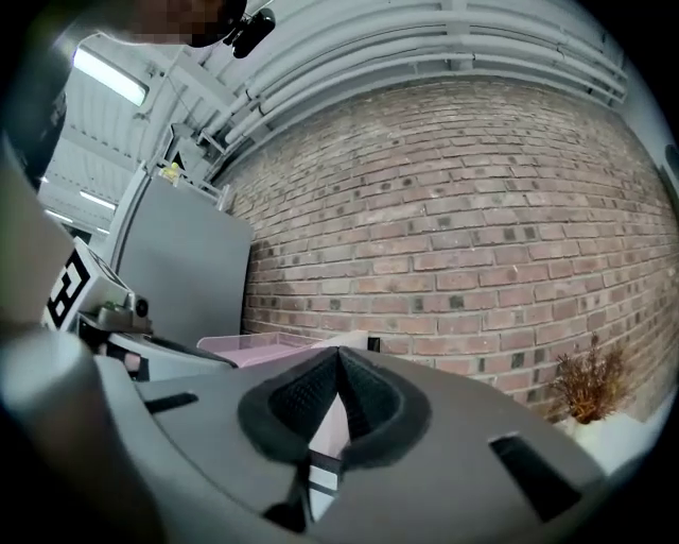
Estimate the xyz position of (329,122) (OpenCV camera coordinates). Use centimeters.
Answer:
(-6.0, -91.6, 80.5)

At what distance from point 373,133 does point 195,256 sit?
924 mm

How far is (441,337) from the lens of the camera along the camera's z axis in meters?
0.362

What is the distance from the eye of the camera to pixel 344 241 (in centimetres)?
55.8

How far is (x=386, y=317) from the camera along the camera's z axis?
440 millimetres

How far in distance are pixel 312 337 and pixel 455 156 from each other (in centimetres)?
83.3

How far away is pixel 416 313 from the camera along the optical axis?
40.8 cm

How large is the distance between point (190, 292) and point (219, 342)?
0.226 m

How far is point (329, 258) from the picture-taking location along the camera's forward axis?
1.870ft

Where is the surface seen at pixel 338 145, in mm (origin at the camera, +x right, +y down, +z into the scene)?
(0, -629, 703)

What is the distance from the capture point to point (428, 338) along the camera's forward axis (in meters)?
0.378

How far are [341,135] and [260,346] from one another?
1056mm

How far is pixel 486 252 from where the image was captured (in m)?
0.352

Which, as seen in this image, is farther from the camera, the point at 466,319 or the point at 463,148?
the point at 463,148

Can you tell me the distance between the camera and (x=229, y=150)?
1155 mm

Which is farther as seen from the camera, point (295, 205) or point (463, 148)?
point (295, 205)

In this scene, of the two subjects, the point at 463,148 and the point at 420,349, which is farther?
the point at 463,148

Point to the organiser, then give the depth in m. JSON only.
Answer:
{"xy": [259, 343], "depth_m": 0.510}
